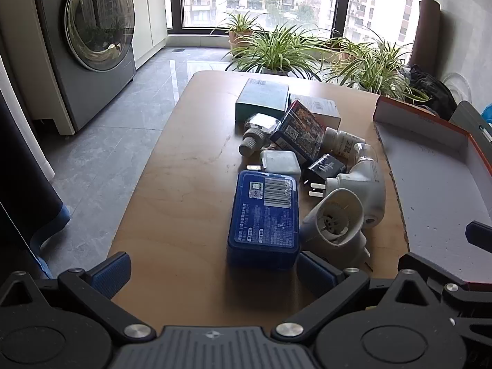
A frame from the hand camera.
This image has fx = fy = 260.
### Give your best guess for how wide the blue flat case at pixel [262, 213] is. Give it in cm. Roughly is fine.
about 6 centimeters

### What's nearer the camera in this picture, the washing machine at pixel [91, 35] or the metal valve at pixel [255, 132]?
the metal valve

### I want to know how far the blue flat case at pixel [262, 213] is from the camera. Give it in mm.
about 211 millimeters

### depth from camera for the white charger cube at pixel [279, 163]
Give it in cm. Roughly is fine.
about 26 centimeters

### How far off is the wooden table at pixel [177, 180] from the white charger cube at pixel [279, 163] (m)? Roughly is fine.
about 0.11 meters

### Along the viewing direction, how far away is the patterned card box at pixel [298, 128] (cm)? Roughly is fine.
about 29 centimeters

